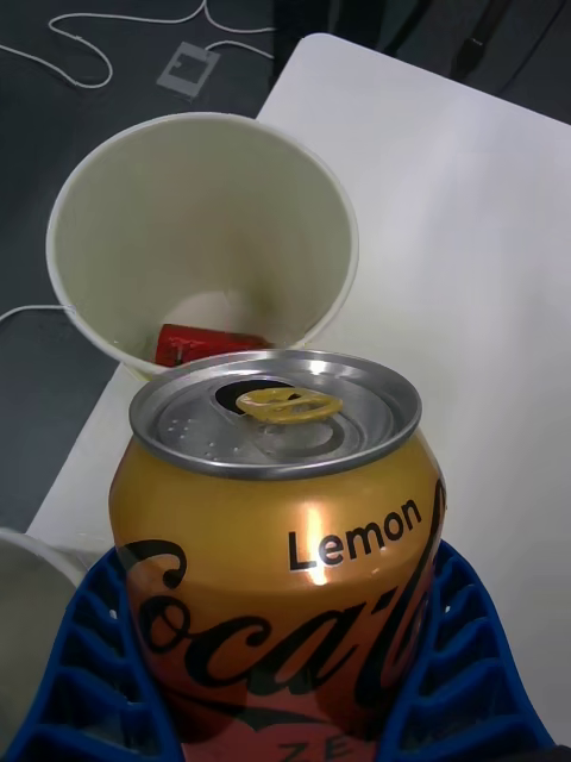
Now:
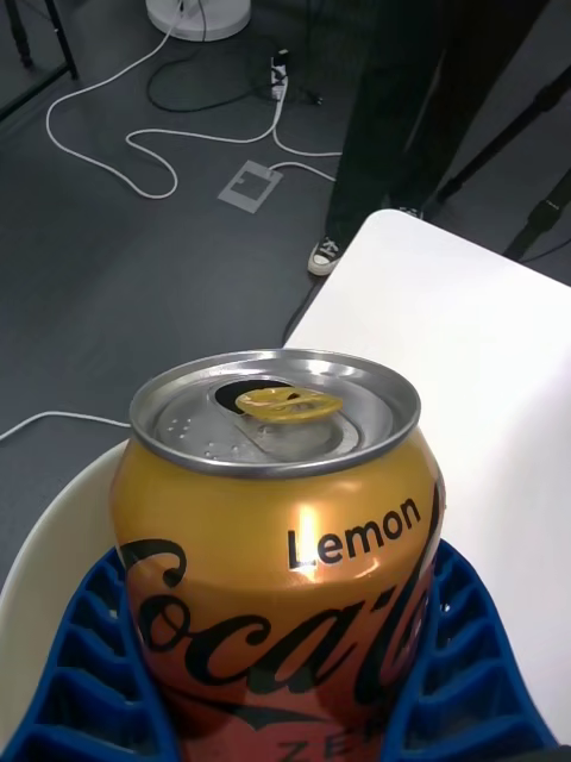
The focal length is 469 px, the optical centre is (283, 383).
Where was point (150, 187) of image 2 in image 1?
[83, 77]
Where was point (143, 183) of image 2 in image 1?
[75, 73]
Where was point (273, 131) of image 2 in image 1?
[204, 8]
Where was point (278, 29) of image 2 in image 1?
out of view
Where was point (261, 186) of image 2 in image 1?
[199, 68]
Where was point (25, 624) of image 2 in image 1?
[64, 248]
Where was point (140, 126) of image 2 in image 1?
[62, 9]
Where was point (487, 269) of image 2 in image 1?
[409, 81]
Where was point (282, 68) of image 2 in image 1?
out of view
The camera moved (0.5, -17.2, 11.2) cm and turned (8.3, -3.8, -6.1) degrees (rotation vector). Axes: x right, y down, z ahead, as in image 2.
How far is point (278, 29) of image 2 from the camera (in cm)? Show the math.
In image 1: out of view, so can't triangulate
Depth by eye ≈ 212.6 cm
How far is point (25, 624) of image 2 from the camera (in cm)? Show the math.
In image 1: (64, 248)
Lens distortion: small
With the camera's turn undone = (64, 248) rotated by (-8.3, 3.8, 6.1) degrees = (118, 302)
Disparity in y = 302 - 624 = -322 px
Pixels from centre = 302 - 383 = -81 px
Depth = (focal length × move down - pixels from centre × move ahead) / disparity = (469 × (-17.2) - (-81) × 11.2) / (-322) = (-8066.8 - (-907.2)) / (-322) = -7159.6 / (-322) = 22.2 cm
